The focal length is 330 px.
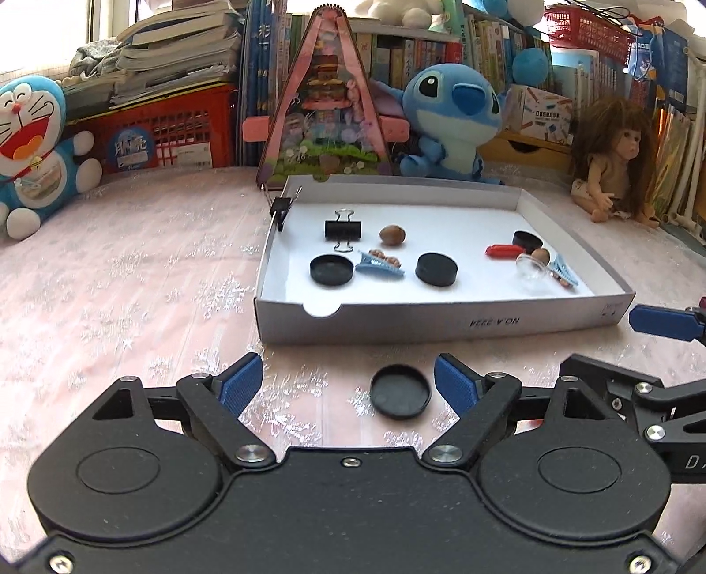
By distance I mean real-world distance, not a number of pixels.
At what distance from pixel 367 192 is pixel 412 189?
0.05 meters

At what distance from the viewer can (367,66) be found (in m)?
0.46

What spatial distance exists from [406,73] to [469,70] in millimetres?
141

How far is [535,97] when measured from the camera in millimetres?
462

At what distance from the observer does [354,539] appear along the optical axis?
0.128 feet

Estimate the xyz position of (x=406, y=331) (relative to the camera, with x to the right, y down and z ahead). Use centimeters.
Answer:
(3.3, 3.2, 19.6)

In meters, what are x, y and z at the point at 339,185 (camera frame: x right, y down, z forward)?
(-0.014, -0.107, 0.371)

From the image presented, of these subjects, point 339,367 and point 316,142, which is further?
point 316,142

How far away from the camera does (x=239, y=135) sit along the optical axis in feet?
1.54

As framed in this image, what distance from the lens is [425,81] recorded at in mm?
378

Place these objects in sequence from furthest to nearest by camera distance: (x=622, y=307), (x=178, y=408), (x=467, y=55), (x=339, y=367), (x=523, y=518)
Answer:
1. (x=467, y=55)
2. (x=622, y=307)
3. (x=339, y=367)
4. (x=178, y=408)
5. (x=523, y=518)

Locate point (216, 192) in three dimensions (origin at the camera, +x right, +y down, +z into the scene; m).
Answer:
(-0.175, -0.112, 0.395)

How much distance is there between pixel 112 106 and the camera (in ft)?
1.20

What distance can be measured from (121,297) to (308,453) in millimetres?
239

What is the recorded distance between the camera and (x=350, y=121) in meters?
0.39

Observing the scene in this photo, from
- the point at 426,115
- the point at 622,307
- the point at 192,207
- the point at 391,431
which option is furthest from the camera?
the point at 426,115

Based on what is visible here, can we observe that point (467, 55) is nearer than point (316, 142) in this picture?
No

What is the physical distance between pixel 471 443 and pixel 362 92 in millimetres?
401

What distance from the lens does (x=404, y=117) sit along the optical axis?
1.388 feet

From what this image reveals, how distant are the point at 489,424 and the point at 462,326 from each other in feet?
0.44

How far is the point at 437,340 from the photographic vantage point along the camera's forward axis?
0.667 feet

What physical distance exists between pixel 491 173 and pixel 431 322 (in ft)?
1.37

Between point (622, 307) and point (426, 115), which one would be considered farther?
point (426, 115)
